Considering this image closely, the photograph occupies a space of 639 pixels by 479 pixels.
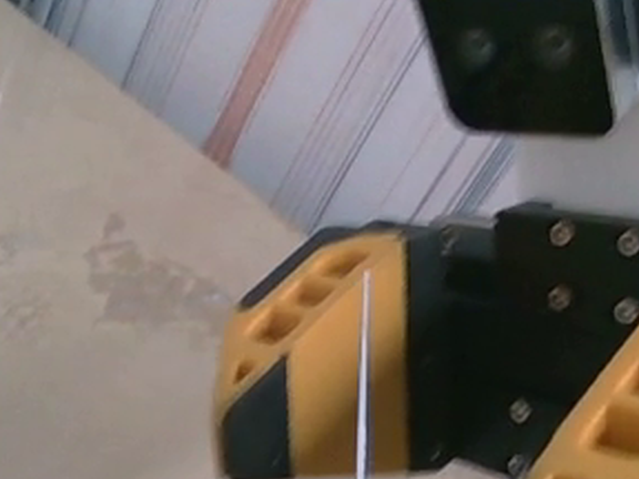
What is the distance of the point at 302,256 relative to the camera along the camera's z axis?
0.655 feet

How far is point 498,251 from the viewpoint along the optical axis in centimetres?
19.9

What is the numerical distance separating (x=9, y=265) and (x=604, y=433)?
462 mm

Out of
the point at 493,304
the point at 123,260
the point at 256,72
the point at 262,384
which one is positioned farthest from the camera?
the point at 256,72

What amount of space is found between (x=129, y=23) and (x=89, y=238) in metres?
0.333

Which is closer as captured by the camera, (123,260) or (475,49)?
(475,49)

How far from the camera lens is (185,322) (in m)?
0.566

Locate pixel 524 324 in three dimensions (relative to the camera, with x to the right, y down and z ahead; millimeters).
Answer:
(47, 20, 198)

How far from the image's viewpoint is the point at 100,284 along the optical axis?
0.554m

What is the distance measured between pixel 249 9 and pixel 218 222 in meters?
0.220

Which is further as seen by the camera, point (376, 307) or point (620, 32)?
point (376, 307)

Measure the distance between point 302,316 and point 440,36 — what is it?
0.066 meters

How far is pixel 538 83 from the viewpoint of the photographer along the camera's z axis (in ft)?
0.584

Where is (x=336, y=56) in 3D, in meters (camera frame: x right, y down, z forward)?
(0.015, -0.157, 0.766)

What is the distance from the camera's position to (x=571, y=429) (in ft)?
0.423

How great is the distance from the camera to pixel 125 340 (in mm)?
525

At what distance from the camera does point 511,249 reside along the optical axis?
196 millimetres

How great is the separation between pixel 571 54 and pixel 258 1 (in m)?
0.650

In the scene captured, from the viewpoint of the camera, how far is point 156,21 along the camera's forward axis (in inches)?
32.93

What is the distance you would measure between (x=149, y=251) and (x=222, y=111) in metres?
0.255

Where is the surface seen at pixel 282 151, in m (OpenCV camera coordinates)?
(-0.033, -0.079, 0.810)

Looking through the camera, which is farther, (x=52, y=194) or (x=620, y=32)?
(x=52, y=194)

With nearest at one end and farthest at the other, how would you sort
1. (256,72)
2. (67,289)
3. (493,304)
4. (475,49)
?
(475,49) < (493,304) < (67,289) < (256,72)
